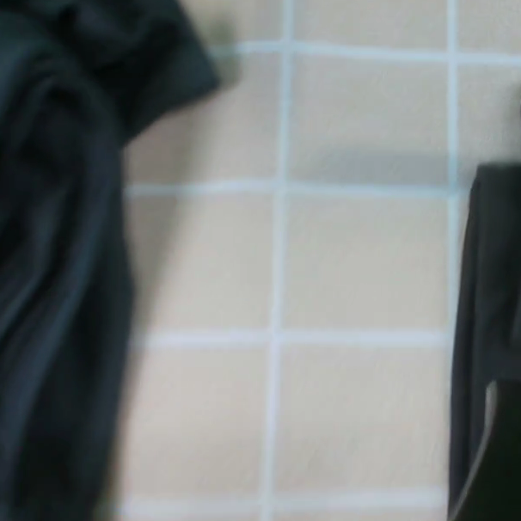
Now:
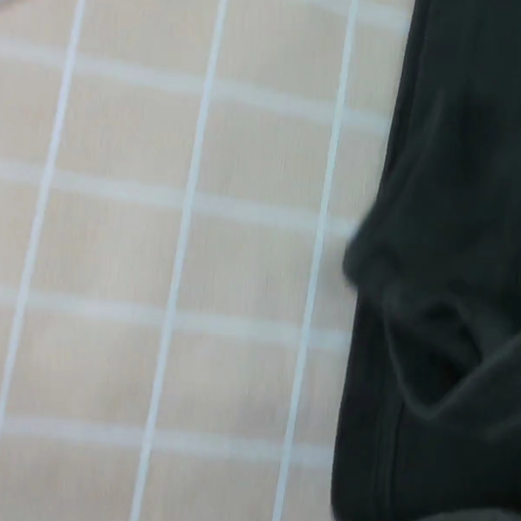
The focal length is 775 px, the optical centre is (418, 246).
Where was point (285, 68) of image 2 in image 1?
out of view
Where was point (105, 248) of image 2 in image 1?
out of view
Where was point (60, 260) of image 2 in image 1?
out of view
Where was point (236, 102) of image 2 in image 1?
out of view
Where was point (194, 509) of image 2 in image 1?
out of view
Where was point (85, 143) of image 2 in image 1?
out of view
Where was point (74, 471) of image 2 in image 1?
out of view
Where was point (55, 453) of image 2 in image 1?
out of view
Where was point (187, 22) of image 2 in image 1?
out of view
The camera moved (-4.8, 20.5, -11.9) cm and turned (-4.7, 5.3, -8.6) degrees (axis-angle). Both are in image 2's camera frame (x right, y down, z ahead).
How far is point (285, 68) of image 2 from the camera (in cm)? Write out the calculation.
In image 1: out of view, so can't triangulate
Estimated depth ≈ 28.6 cm
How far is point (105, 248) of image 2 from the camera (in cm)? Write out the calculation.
In image 1: out of view, so can't triangulate
Estimated depth ≈ 26.9 cm
